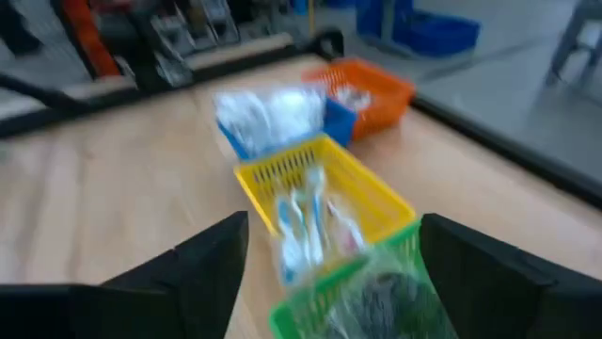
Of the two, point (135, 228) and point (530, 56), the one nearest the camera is point (135, 228).
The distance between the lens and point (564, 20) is 321 cm.
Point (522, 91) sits 219 cm from the camera.
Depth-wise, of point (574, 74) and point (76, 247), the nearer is point (76, 247).
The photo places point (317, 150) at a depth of 35 cm.
